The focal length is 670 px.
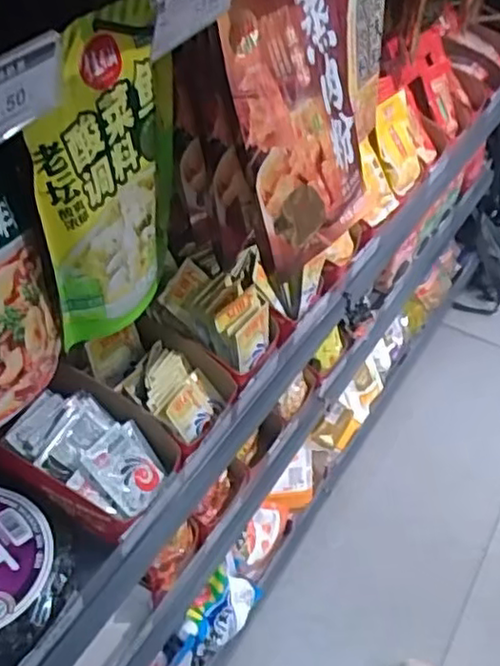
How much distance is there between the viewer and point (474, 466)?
1592mm

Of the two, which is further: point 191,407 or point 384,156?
point 384,156

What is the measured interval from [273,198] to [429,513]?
3.437ft

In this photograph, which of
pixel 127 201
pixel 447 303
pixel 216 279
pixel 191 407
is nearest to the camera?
pixel 127 201

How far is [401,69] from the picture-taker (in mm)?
1257

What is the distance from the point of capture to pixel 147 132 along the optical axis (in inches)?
23.04

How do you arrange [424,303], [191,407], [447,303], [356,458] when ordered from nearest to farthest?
[191,407]
[356,458]
[424,303]
[447,303]

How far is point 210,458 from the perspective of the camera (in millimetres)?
802

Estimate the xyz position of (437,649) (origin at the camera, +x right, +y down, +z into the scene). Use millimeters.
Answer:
(360, 609, 1290)

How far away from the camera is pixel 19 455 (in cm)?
69.8

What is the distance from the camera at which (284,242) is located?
67.2 centimetres

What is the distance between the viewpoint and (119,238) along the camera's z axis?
594 mm

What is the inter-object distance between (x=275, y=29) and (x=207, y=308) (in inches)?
13.52

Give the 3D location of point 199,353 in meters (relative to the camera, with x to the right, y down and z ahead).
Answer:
(-0.063, 0.025, 0.830)

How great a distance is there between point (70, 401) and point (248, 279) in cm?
28.8

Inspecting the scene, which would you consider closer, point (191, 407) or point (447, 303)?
point (191, 407)

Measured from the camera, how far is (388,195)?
113.3cm

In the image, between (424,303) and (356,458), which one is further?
(424,303)

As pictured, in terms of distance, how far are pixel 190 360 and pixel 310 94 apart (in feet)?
1.140

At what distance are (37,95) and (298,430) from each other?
2.821 feet

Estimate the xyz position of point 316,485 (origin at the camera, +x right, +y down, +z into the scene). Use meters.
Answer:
(0.134, 0.309, 1.352)

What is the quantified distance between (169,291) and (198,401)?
14.7 centimetres

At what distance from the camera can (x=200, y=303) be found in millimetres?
842
